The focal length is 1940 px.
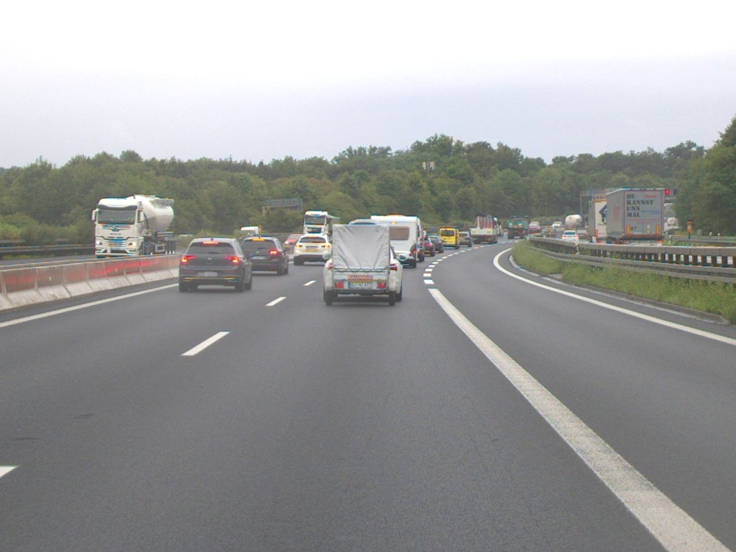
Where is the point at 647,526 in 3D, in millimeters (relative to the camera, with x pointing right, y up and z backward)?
(1457, -1302, -10131)

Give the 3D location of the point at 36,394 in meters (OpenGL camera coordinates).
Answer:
(-3.16, -1.13, -18.67)

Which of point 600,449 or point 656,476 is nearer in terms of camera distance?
point 656,476

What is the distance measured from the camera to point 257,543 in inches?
379

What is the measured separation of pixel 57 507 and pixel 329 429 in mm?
4553

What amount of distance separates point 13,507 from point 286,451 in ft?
10.9

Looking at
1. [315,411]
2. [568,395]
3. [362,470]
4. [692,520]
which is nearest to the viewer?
[692,520]

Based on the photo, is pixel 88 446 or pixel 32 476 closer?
pixel 32 476

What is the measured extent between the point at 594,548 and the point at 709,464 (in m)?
4.03

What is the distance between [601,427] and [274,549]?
6462 mm

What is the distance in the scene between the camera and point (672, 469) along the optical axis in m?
12.9

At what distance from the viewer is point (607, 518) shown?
33.9ft

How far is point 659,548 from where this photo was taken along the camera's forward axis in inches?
375

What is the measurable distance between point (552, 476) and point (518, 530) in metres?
2.29

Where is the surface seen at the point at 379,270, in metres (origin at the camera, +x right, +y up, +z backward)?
(0.25, 0.12, -41.66)

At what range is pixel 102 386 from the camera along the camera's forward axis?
19554mm

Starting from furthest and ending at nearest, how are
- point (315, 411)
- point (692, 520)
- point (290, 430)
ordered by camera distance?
point (315, 411) → point (290, 430) → point (692, 520)

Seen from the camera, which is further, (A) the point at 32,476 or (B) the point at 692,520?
(A) the point at 32,476

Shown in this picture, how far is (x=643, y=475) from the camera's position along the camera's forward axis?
12.5 m

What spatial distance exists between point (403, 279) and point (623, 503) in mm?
30606

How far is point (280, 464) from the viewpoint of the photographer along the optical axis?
12.9 meters

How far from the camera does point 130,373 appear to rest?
2141cm

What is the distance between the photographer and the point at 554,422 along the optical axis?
1587cm
